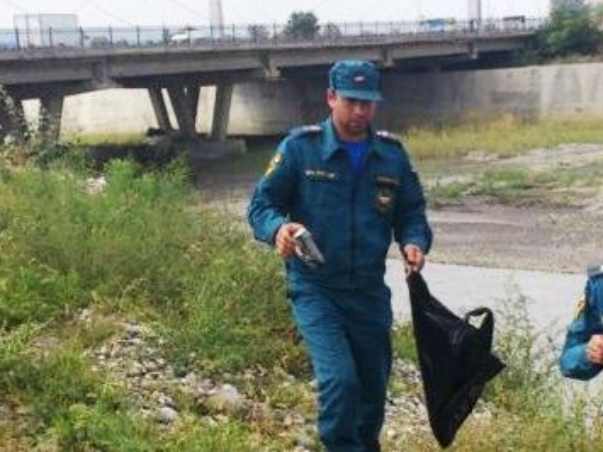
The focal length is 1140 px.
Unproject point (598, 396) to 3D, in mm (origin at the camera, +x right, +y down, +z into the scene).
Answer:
(2174, 1247, 8281)

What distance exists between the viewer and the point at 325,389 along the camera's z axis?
4.98 meters

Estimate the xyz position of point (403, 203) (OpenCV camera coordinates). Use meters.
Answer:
(0.48, -0.11, 5.40)

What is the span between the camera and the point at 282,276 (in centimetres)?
889

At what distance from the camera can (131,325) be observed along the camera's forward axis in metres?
7.95

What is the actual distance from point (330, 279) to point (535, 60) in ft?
171

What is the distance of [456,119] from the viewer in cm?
4931

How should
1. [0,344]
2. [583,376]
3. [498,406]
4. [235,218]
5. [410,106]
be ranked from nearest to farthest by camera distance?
[583,376]
[0,344]
[498,406]
[235,218]
[410,106]

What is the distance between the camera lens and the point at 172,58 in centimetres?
3455

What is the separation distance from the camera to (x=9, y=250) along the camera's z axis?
336 inches

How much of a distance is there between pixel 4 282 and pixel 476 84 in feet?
143

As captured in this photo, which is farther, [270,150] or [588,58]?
[588,58]

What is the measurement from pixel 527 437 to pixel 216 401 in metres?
1.84

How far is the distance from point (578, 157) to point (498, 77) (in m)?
15.5

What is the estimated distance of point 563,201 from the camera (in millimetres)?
25756

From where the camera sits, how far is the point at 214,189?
108 ft

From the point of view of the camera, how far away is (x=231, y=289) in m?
8.55

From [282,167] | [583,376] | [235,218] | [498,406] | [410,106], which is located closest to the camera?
[583,376]

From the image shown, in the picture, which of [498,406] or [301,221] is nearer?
[301,221]

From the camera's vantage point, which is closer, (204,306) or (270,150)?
(204,306)

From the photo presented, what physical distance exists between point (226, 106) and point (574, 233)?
22.5 meters

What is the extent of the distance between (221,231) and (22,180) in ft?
6.44

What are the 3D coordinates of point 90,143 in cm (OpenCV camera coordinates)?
(-802, -313, 4374)
